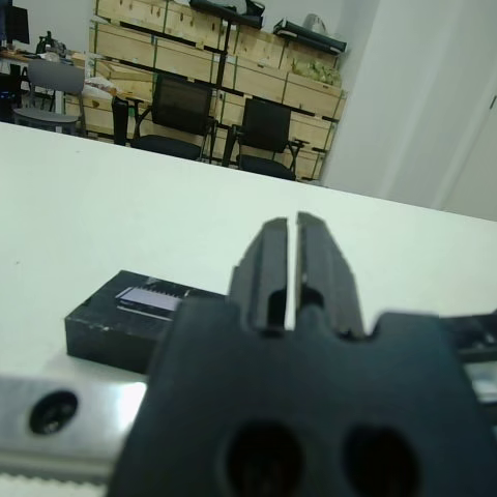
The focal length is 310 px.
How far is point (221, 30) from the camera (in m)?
2.635
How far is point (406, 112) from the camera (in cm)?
268.1
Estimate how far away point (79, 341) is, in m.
0.164
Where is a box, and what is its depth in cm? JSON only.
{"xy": [114, 330], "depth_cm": 15.8}
